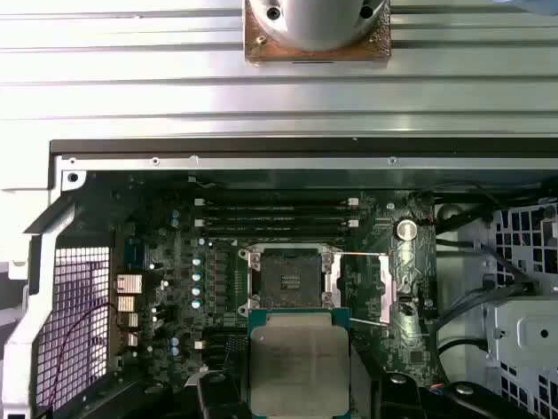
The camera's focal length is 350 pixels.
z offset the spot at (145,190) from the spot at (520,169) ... 15.2 cm.
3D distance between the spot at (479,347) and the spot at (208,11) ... 45.6 cm.
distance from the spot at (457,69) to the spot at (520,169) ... 22.6 cm.
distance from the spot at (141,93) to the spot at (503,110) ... 39.2 cm.
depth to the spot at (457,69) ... 38.0 cm.
